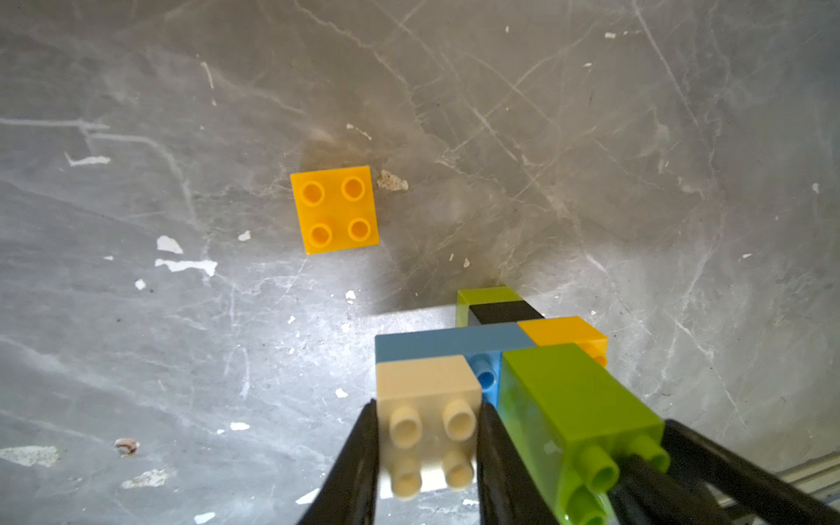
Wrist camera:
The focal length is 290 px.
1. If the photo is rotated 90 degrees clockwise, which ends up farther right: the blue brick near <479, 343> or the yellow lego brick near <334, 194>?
the yellow lego brick
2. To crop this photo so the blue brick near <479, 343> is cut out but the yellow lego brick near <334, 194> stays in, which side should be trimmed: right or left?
right
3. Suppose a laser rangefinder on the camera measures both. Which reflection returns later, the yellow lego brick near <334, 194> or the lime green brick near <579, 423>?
the yellow lego brick
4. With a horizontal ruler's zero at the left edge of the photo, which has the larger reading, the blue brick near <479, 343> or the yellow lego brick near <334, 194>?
the blue brick
